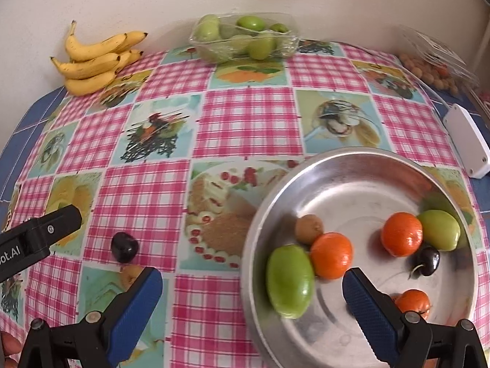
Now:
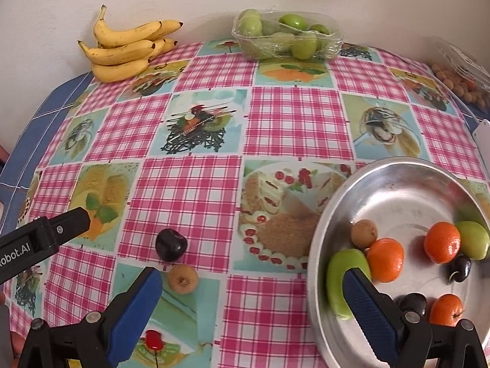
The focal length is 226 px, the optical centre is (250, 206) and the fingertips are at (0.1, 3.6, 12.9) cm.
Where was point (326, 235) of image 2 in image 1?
[262, 232]
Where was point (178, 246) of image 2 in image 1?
[129, 248]
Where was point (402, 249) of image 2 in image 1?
[350, 243]
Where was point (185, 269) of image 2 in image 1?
[134, 269]
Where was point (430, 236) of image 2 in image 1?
[387, 228]
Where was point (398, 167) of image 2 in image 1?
[348, 158]
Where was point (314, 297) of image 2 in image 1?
[248, 295]
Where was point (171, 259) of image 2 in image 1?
[125, 261]
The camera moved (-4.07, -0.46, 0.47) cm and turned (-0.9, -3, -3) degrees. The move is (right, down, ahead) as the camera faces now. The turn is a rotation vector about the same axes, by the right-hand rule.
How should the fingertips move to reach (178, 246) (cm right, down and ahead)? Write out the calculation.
Same point in image 1: (129, 248)
Lens distortion: too large to triangulate
Depth ≈ 18.2 cm
Right of the camera ≈ -6.1 cm
Down from the camera ≈ 3.3 cm
Offset = (right, down, depth) − fingertips = (-6.1, 3.3, 18.2) − (0.1, 3.6, 12.9) = (-6.2, -0.3, 5.3) cm
Between the fingers? no
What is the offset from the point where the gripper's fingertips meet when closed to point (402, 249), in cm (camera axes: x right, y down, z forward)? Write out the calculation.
Same point in image 1: (350, 243)
Lens distortion: too large to triangulate
Depth ≈ 15.0 cm
Right of the camera ≈ 12.2 cm
Down from the camera ≈ 3.5 cm
Offset = (right, down, depth) − fingertips = (12.2, 3.5, 15.0) − (0.1, 3.6, 12.9) = (12.1, -0.1, 2.1) cm
Between the fingers? no
